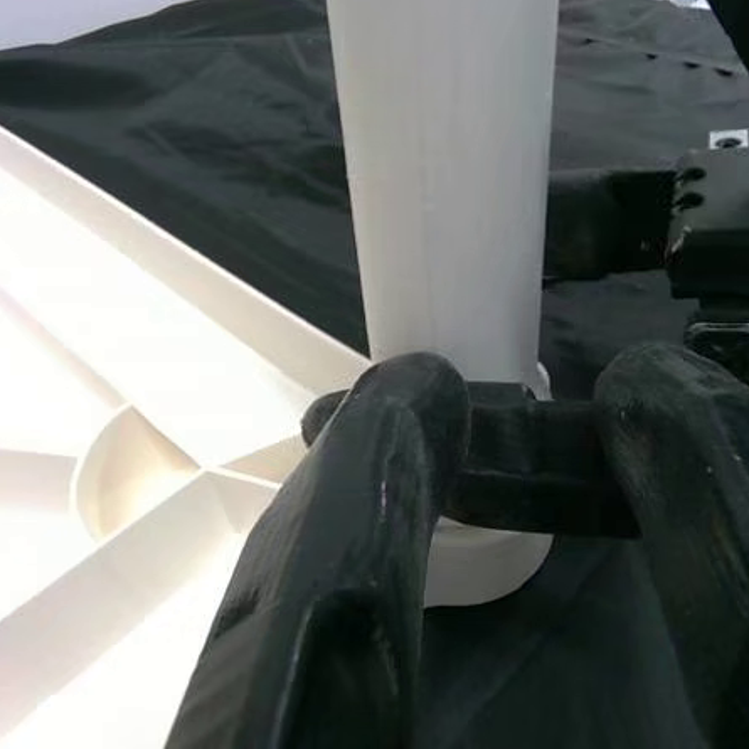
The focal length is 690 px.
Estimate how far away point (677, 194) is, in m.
0.128
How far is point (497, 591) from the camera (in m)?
0.140
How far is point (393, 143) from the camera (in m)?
0.093
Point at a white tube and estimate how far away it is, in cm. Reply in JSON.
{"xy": [443, 26], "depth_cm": 8.3}
